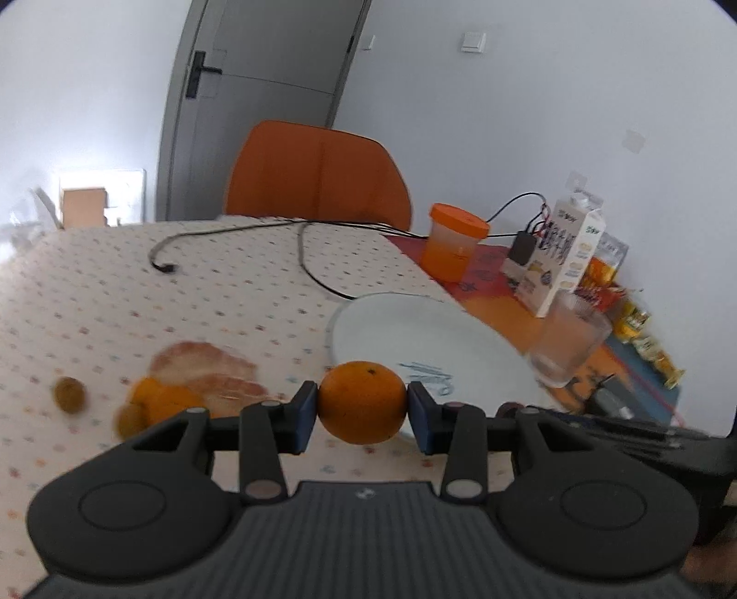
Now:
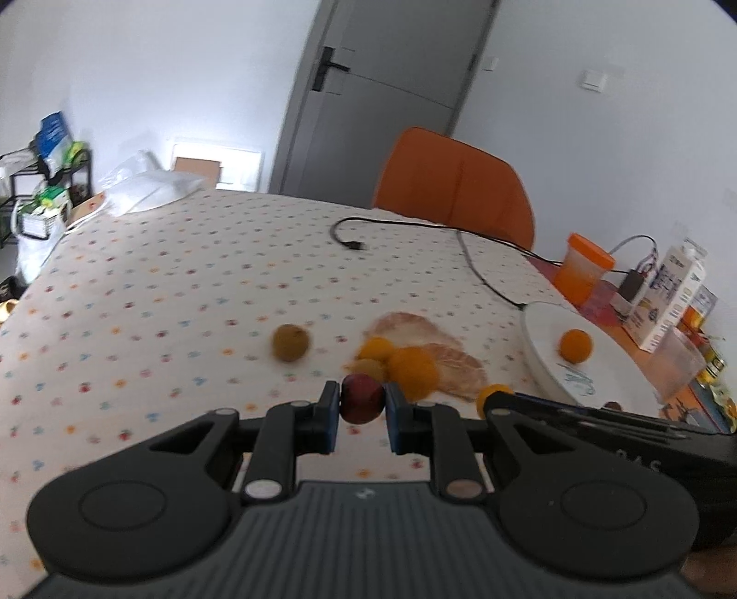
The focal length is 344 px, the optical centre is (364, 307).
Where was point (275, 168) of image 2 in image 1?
[159, 185]
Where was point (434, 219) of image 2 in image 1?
[294, 213]
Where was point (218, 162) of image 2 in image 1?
[101, 189]
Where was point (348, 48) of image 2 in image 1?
[219, 49]
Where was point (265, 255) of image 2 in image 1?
[77, 299]
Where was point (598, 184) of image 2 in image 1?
[483, 148]
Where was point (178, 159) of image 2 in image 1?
[64, 192]
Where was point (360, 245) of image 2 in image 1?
[175, 267]
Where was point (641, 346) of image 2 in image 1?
[538, 313]
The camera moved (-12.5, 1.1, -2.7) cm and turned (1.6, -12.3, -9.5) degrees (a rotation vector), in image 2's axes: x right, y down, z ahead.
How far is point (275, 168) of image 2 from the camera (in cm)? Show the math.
Match in image 1: (159, 185)
Lens distortion: too large to triangulate
Depth: about 156.4 cm
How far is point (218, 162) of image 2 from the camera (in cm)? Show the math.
Match in image 1: (101, 189)
Lens distortion: too large to triangulate
Depth: about 142.8 cm
